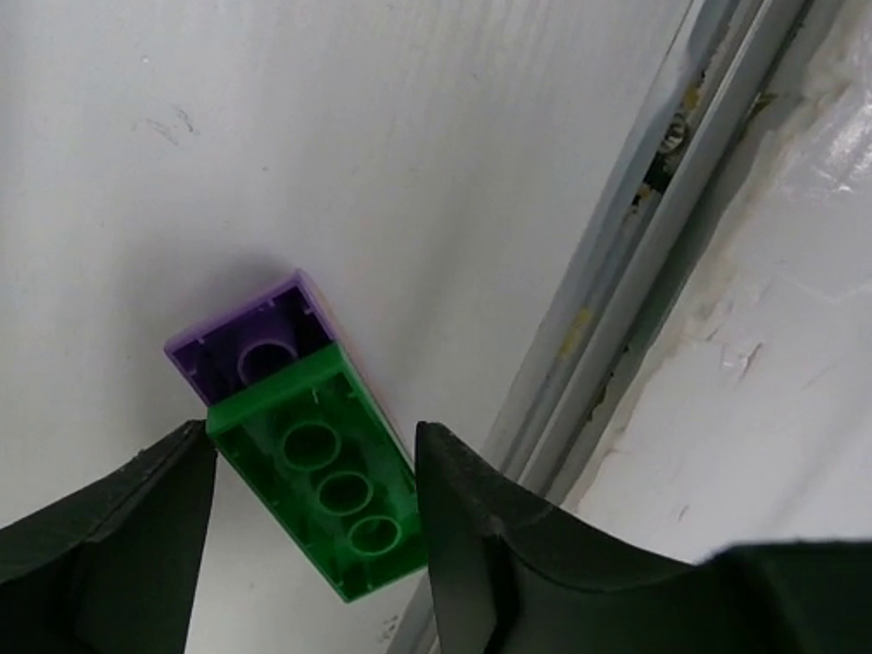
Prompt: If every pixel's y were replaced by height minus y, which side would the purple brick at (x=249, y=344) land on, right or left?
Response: left

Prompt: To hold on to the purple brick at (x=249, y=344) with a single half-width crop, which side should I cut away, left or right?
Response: right

